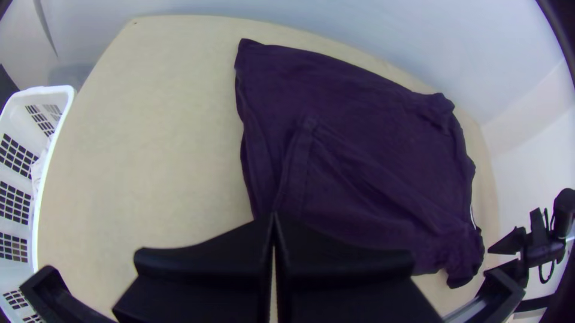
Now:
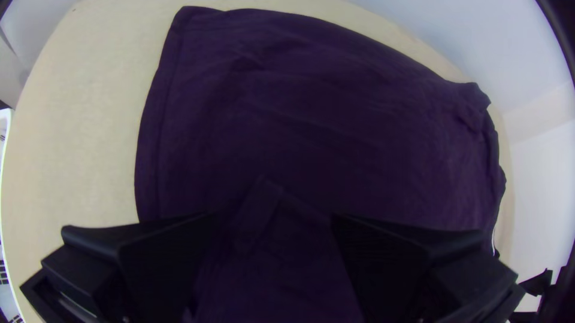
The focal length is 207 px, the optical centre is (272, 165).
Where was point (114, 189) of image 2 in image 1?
[201, 133]
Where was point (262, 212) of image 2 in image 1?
[294, 147]
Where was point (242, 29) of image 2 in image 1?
[278, 56]
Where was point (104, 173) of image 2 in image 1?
[194, 123]
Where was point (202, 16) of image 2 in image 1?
[253, 46]
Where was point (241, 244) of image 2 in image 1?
[283, 164]
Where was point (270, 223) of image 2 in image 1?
[299, 153]
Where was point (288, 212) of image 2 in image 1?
[309, 148]
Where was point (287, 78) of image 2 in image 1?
[305, 85]
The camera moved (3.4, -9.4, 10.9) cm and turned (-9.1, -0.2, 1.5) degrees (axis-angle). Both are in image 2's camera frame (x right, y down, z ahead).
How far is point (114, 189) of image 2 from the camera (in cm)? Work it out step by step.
In image 1: (201, 133)
Lens distortion: too large to triangulate
Depth by eye ≈ 12.4 cm
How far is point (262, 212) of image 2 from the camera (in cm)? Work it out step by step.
In image 1: (294, 147)
Lens distortion: small
Without the rotation = (294, 147) rotated by (9.1, 0.2, -1.5) degrees = (294, 113)
Parallax in y = 113 - 212 = -99 px
Pixels from centre = 113 - 165 = -52 px
Depth = (focal length * move down - pixels from centre * move ahead) / parallax = (207 * (-9.4) - (-52) * 10.9) / (-99) = (-1945.8 - (-566.8)) / (-99) = -1379 / (-99) = 13.9 cm
